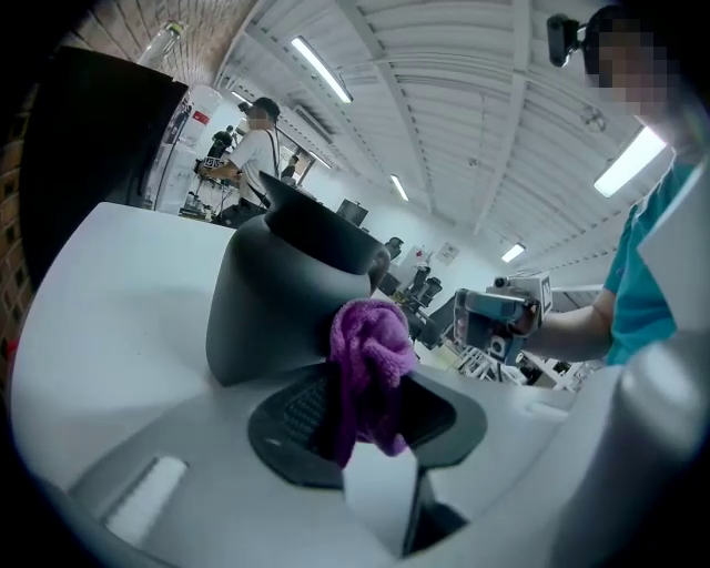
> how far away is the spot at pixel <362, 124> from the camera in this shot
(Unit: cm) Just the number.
283.6
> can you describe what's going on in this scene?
a gripper is holding a bunched-up purple cloth next to a dark pitcher on a white table. a person in a teal shirt is on the right holding a handheld device, and more people and equipment are in the background. it's a big room with a white ribbed ceiling and long bright lights.
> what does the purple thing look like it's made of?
it looks like soft, fuzzy fabric, kind of like a towel.
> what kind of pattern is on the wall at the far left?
a brick pattern
